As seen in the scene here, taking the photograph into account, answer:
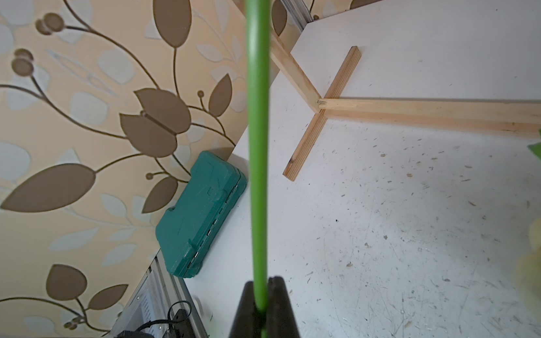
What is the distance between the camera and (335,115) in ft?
1.259

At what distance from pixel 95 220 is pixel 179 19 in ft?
1.537

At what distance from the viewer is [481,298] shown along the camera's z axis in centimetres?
20.3

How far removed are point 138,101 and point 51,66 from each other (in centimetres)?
14.4

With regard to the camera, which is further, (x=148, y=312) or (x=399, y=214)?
(x=148, y=312)

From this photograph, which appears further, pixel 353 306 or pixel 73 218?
pixel 73 218

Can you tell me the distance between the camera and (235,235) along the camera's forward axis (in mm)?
440

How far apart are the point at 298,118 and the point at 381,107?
18.6 cm

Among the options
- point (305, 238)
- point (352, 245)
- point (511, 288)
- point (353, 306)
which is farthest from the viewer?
point (305, 238)

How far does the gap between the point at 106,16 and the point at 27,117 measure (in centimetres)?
22.6

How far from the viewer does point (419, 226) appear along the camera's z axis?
0.254 metres

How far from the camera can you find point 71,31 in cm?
38.1

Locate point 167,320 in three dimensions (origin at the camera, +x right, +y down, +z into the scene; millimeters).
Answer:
(-185, 254, 382)

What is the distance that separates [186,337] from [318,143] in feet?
1.323

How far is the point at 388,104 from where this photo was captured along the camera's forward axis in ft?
0.983

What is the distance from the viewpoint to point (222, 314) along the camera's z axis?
375mm

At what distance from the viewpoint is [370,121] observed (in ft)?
1.158

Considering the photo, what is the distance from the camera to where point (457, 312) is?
0.208m

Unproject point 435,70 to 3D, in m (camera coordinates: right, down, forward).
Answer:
(0.234, -0.130, 0.322)

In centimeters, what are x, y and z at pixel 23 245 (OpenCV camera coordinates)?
(-50.8, 14.6, 42.4)

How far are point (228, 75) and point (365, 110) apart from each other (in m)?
0.384

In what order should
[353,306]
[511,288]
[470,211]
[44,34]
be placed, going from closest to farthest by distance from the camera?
[511,288] < [470,211] < [353,306] < [44,34]

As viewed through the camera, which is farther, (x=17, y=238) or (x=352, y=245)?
(x=17, y=238)
